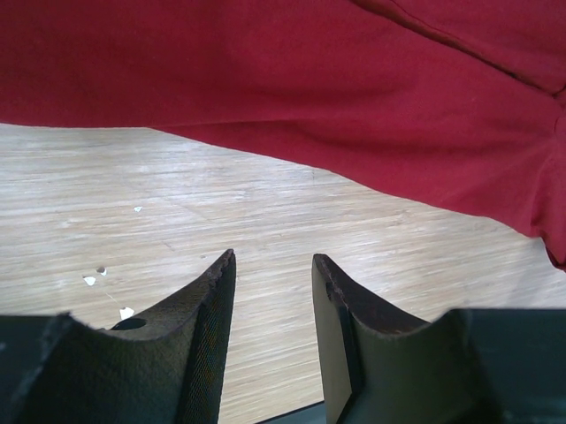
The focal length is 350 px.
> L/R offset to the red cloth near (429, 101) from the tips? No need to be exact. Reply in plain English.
The arm's lateral step to align the jaws with the red cloth is 10 centimetres right.
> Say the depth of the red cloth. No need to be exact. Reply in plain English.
The range from the camera to the red cloth is 24 centimetres.
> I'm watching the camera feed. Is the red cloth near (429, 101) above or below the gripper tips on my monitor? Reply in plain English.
In the frame, the red cloth near (429, 101) is above the gripper tips.
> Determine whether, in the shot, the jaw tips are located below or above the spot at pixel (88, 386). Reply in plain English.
In the shot, the jaw tips are above the spot at pixel (88, 386).
